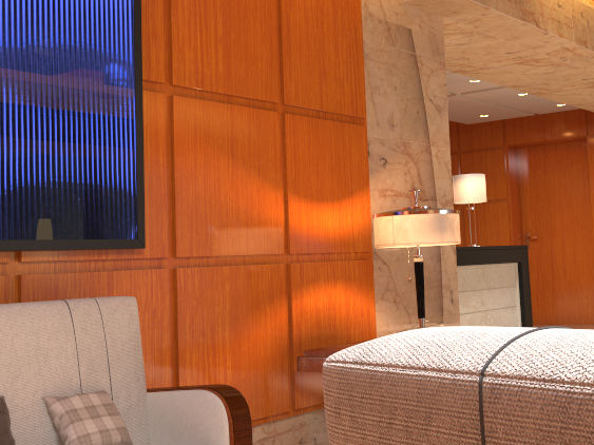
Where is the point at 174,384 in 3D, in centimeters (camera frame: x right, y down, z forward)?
(-54, 72, 433)

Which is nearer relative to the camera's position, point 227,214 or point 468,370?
point 468,370

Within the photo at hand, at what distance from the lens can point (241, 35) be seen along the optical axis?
477cm

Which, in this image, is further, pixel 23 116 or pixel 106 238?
pixel 106 238

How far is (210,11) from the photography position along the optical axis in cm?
461

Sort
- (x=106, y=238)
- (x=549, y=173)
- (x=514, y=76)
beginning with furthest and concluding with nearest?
(x=549, y=173), (x=514, y=76), (x=106, y=238)

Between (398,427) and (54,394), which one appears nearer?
(398,427)

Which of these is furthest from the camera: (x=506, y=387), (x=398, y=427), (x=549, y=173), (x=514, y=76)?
(x=549, y=173)

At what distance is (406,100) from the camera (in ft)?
19.8

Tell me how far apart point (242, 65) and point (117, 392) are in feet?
6.09

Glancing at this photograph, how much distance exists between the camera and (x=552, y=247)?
44.8 feet

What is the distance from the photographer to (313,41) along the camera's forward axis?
206 inches

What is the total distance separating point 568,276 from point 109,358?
10.9 meters

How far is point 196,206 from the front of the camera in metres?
4.47

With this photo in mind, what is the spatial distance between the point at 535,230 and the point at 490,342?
44.8ft

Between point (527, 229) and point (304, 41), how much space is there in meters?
9.47

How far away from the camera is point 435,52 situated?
6365 millimetres

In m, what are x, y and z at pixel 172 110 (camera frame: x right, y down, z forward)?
(-0.57, -0.52, 4.39)

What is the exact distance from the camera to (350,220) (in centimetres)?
540

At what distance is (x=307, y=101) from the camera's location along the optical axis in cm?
516

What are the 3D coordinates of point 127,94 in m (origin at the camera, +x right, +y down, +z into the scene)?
(-0.73, -0.56, 4.11)

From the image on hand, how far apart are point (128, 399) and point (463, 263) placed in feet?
20.6

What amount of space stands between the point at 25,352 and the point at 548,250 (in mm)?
11320
